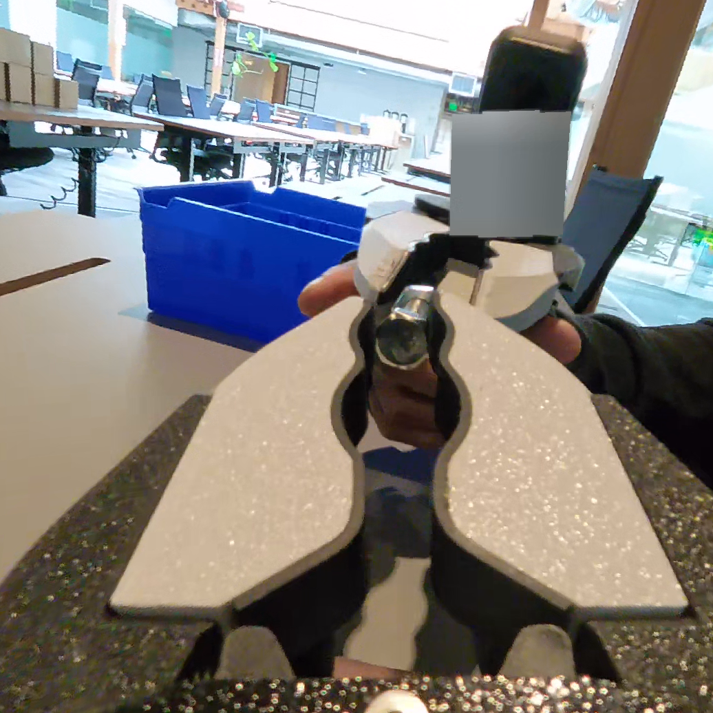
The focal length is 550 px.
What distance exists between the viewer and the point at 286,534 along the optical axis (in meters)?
0.07

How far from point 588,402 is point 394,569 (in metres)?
0.19

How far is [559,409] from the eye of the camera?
0.09m

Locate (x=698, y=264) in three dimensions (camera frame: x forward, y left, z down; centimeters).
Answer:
(371.8, -243.9, -64.0)

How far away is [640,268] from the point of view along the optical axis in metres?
4.50

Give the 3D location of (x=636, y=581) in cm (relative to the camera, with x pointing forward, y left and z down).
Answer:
(6.5, -3.4, 2.7)

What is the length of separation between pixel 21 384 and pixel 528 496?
0.35m

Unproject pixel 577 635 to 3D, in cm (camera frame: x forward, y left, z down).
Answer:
(6.1, -2.5, 3.2)

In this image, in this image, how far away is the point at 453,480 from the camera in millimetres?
79

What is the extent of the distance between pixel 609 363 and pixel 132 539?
33.9cm

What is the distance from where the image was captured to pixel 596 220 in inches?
44.03

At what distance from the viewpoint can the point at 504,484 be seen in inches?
3.10

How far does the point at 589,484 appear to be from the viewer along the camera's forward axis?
0.08 m

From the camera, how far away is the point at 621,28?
1587mm

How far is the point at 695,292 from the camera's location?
3790 millimetres
